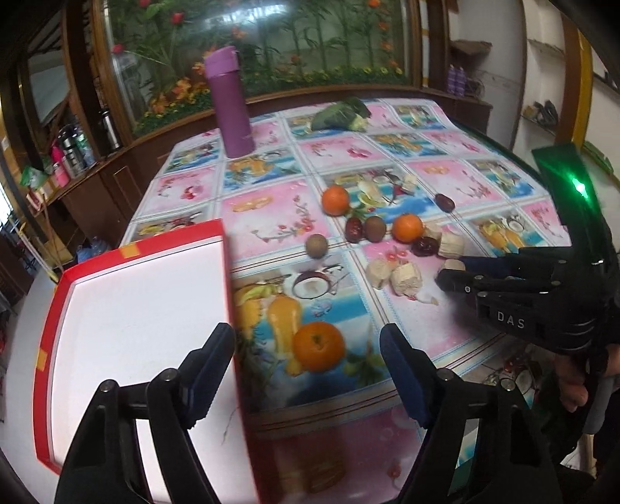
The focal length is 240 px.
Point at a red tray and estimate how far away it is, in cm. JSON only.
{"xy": [133, 248], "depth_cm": 22.6}
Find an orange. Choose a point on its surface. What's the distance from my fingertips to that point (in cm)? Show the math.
Where the fingertips would meet: pixel (307, 324), depth ~ 13.1 cm
Orange: pixel (318, 346), depth ~ 14.3 cm
Ahead = object depth - fingertip depth = 14.3 - 13.1 = 1.2 cm
Right of the fingertips ~ 0.7 cm
Down from the fingertips ~ 1.7 cm
Distance = sqrt(ahead**2 + right**2 + down**2) = sqrt(1.2**2 + 0.7**2 + 1.7**2) = 2.2 cm
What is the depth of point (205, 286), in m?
0.214
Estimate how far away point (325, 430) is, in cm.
12.9
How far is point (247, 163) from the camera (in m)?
0.401
